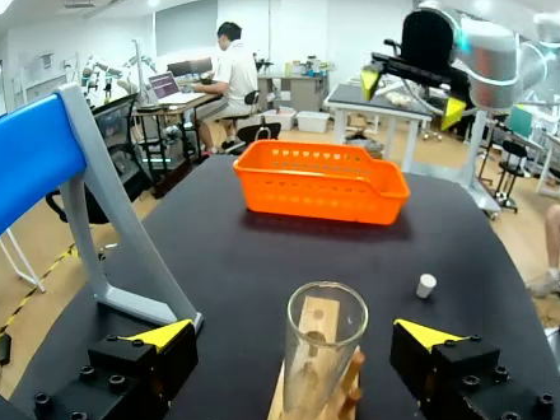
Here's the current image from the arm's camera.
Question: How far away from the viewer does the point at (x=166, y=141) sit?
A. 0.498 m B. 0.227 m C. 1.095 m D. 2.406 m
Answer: D. 2.406 m

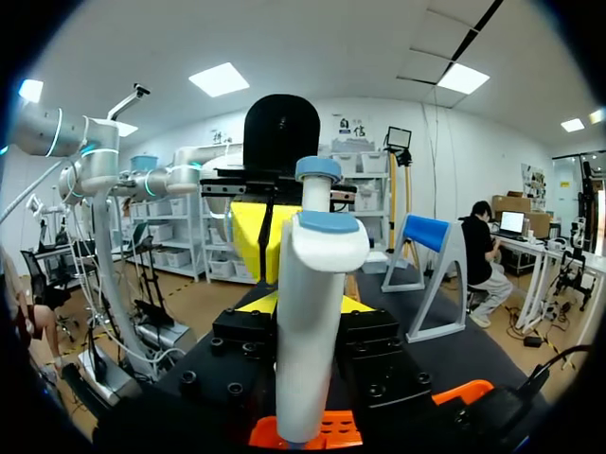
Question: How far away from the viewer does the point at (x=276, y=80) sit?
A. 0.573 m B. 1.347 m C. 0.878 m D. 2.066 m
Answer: D. 2.066 m

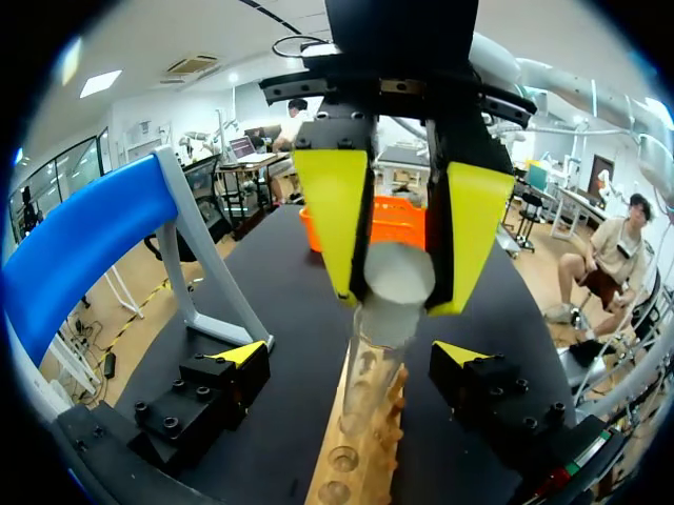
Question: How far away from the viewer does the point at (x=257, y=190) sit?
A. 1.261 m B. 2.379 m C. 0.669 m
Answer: B. 2.379 m

